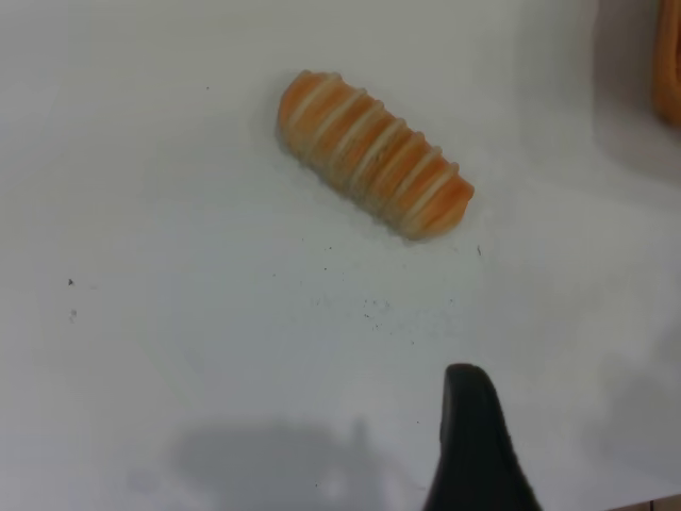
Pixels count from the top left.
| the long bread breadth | 6 centimetres |
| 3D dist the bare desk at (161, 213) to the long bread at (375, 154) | 15 centimetres |
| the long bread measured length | 14 centimetres |
